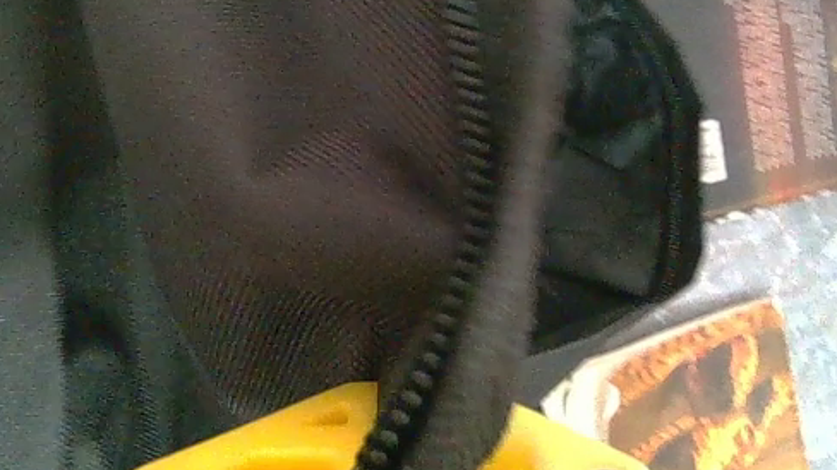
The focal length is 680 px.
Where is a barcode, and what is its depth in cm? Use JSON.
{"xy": [714, 165], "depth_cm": 35.0}
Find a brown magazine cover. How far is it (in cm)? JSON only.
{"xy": [695, 398], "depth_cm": 32.6}
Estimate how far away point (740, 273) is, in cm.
36.4
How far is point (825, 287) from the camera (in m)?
0.389
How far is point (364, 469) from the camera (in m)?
0.065
